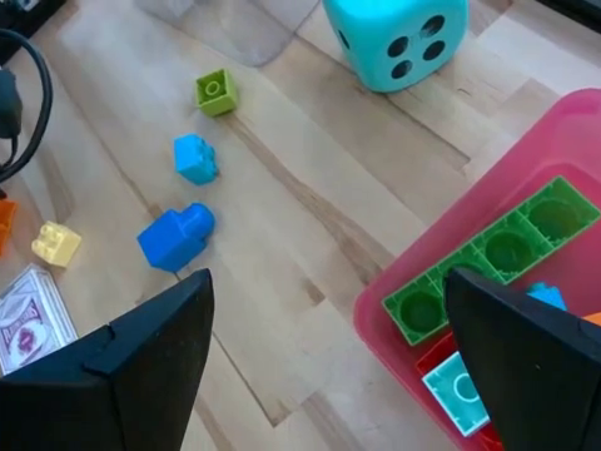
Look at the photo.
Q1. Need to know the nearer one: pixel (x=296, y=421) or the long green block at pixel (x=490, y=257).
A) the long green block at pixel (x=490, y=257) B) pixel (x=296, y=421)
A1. A)

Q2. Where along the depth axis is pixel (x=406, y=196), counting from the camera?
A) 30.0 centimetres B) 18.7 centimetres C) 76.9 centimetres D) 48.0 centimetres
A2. A)

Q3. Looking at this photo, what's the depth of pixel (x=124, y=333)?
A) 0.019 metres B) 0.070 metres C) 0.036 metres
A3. B)

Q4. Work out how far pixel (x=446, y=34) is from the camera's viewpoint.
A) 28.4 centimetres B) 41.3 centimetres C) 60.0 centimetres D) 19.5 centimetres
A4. A)

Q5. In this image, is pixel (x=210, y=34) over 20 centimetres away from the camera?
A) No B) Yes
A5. B)

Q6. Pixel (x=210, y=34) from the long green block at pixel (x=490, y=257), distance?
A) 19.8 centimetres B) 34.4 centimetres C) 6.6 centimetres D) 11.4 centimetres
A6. B)

